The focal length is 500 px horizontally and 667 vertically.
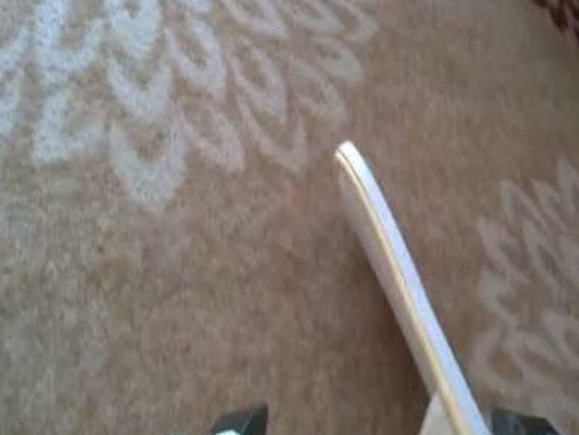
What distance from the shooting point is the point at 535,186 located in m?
0.417

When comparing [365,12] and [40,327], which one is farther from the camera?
[365,12]

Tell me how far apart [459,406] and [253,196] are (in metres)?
0.164

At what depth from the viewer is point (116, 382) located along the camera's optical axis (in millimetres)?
244

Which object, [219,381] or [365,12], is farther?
[365,12]

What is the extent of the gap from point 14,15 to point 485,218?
1.091 ft

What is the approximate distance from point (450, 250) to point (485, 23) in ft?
0.805

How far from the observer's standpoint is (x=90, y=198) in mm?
281

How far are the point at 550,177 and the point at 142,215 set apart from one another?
13.91 inches

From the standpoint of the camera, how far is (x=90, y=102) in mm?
307

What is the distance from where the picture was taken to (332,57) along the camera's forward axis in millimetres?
397

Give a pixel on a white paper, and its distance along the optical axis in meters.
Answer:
(398, 285), 0.234 meters

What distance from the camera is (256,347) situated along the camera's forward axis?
10.71 inches

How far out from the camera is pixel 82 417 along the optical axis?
0.763ft

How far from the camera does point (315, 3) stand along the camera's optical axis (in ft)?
1.376

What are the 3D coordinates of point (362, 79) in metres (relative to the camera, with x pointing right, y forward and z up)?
(0.060, 0.398, 0.083)

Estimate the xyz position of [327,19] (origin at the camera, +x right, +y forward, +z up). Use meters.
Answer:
(0.033, 0.416, 0.123)

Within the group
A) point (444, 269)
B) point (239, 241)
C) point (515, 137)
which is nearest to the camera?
point (239, 241)
